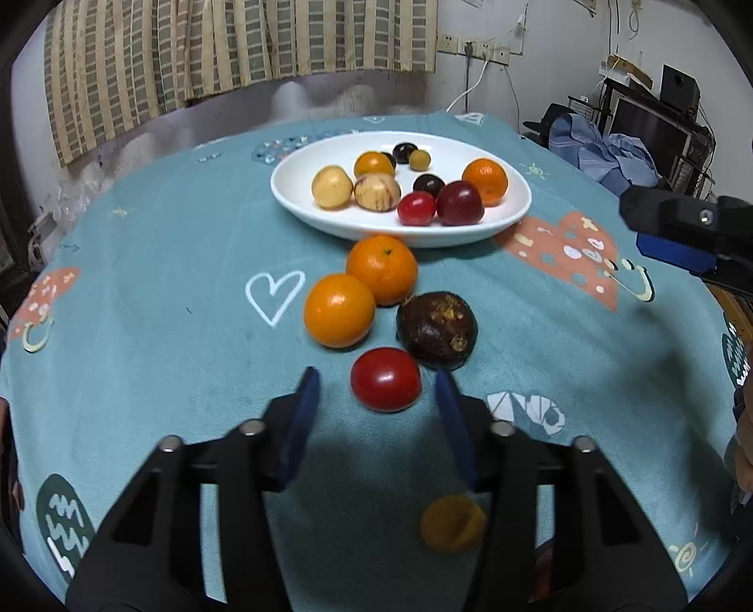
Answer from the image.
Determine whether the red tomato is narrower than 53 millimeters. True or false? true
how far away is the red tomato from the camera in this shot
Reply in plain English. About 121 millimeters.
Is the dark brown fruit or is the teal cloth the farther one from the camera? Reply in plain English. The teal cloth is more distant.
